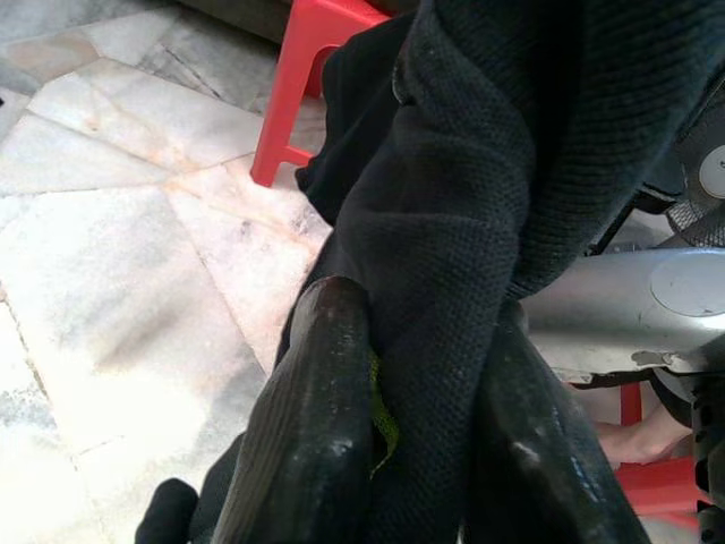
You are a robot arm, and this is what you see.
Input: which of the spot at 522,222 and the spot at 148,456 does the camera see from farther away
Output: spot at 148,456
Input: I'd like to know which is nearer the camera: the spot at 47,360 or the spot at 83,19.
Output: spot at 47,360
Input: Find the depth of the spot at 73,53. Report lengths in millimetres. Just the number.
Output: 1040
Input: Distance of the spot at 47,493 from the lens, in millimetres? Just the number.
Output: 654
